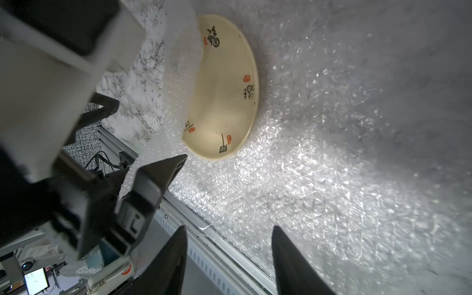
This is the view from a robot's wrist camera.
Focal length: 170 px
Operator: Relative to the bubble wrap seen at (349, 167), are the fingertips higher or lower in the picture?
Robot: Lower
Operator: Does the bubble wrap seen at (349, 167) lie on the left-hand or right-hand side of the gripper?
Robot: Right
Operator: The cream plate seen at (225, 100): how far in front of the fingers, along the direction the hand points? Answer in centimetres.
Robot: Approximately 13.9 cm
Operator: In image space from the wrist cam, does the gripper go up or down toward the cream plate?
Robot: Up
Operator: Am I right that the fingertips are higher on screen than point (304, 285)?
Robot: Yes
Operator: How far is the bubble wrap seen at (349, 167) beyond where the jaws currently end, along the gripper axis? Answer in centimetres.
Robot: Approximately 5.3 cm
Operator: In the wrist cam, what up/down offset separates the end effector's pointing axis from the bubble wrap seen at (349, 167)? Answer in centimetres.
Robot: Up: 1.0 cm
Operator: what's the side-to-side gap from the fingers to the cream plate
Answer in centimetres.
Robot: Left: 0.8 cm
